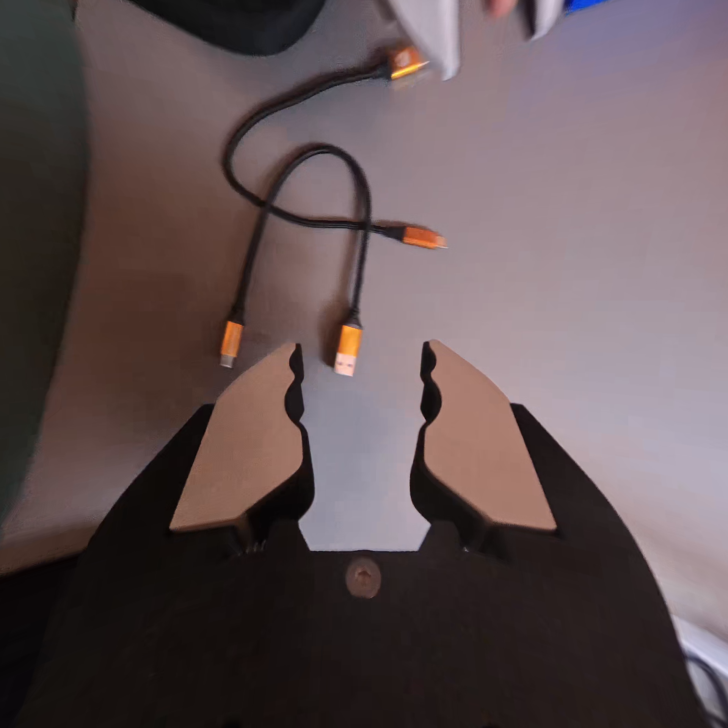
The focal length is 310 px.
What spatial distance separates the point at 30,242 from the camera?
173 mm

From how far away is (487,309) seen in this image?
0.201 m

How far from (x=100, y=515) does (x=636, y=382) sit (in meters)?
0.352

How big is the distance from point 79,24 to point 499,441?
352 mm

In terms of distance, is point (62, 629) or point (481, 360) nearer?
point (62, 629)

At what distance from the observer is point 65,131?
18.6 cm

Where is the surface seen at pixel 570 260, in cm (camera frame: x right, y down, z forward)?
(13.8, -6.9, 20.5)

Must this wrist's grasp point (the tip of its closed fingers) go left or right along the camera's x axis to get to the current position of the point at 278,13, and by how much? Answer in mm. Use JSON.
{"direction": "left", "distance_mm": 53}

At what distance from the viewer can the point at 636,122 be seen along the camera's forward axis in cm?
21.0

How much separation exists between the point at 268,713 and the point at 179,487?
4.5 cm

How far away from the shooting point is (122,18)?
0.202 m

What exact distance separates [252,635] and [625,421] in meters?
0.244

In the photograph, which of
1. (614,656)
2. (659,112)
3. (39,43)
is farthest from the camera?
(659,112)

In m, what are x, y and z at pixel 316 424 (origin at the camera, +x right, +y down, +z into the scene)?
(-0.031, 0.039, 0.194)

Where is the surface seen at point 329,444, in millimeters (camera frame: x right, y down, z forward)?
(-22, 51, 194)

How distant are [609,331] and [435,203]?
0.143m

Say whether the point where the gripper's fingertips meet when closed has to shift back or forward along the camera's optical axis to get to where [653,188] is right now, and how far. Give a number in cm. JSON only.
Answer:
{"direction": "forward", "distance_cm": 6.4}

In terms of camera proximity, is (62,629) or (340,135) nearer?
(62,629)

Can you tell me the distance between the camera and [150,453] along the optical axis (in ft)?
0.624

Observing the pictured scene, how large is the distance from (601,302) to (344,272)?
0.565ft

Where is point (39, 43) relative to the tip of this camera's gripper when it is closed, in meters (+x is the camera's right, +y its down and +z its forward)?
(-0.189, -0.179, 0.034)

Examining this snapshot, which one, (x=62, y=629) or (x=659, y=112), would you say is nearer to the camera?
(x=62, y=629)

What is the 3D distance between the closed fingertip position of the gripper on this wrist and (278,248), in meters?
0.103

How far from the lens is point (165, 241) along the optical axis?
0.646 feet

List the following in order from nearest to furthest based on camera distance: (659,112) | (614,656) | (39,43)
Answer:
(614,656) → (39,43) → (659,112)

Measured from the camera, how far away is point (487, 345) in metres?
0.200

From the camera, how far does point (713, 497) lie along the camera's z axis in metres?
0.199
